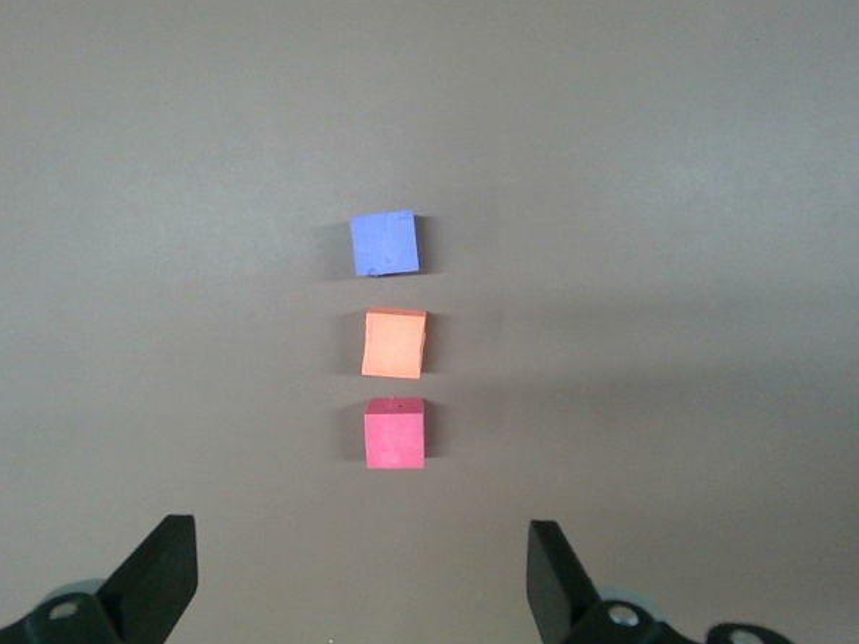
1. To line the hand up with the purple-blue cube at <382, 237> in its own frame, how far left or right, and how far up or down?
Left 0.5 cm; up 12.6 cm.
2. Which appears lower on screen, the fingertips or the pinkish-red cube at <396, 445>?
The fingertips.
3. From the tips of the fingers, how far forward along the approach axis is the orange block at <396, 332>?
40.2 cm.
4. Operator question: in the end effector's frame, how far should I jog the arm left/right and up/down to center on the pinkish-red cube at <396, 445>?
Right 0.7 cm; down 8.3 cm.
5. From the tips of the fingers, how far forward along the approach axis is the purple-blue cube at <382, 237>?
39.6 cm.
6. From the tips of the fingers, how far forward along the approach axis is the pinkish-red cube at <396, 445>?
40.9 cm.
